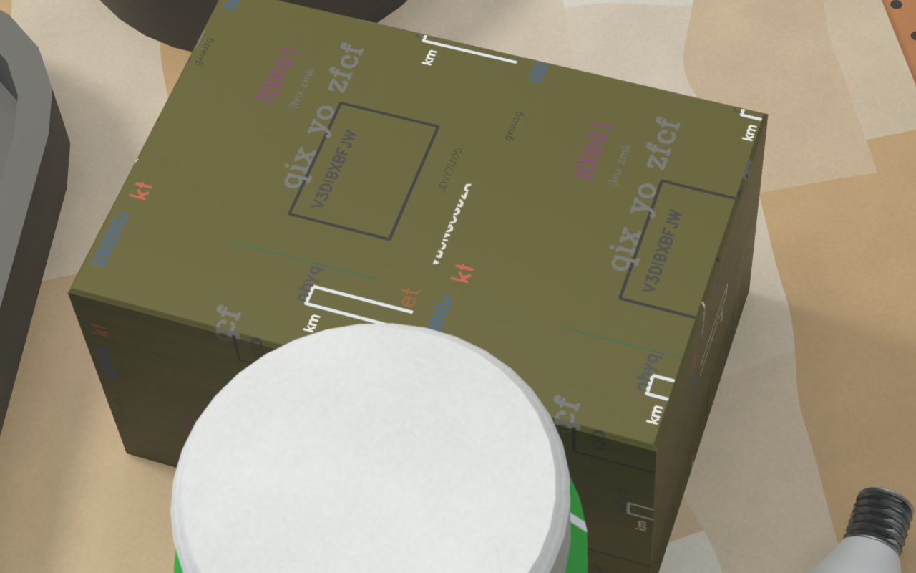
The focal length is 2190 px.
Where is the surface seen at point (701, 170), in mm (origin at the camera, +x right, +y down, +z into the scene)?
(47, -22, 420)

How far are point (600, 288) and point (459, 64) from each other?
61 millimetres

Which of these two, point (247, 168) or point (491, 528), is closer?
point (491, 528)

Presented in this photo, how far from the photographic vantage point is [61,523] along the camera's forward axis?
45.8 cm

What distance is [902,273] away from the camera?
18.93 inches

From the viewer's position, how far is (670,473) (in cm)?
41.8

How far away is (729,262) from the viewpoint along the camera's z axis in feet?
1.400

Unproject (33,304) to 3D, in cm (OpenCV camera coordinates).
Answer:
(-9.5, 0.4, 48.7)

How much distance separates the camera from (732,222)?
41.4 centimetres

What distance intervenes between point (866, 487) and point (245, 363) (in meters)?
0.134

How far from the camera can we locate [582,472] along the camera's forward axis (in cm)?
40.3

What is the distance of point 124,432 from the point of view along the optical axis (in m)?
0.457

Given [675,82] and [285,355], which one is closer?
[285,355]

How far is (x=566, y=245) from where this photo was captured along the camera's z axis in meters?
0.412

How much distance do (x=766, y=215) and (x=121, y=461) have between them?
153 millimetres

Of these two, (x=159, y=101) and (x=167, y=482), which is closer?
(x=167, y=482)
